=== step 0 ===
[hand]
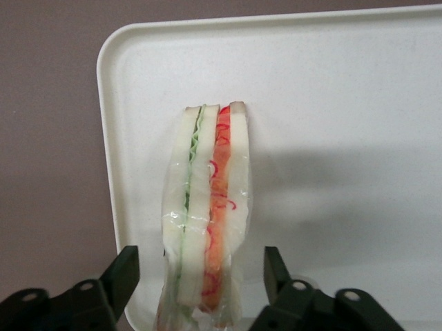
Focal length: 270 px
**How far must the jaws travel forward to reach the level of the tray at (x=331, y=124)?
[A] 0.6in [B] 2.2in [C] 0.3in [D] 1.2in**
[B]

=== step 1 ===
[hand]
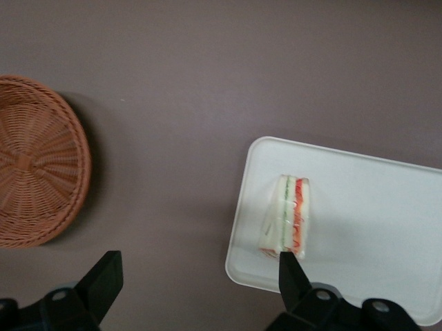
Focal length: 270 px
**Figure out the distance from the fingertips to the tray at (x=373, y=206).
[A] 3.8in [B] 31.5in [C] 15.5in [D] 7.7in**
[C]

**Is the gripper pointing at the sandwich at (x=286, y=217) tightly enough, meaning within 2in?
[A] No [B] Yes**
[A]

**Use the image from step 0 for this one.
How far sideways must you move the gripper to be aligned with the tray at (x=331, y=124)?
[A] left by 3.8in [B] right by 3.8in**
[B]

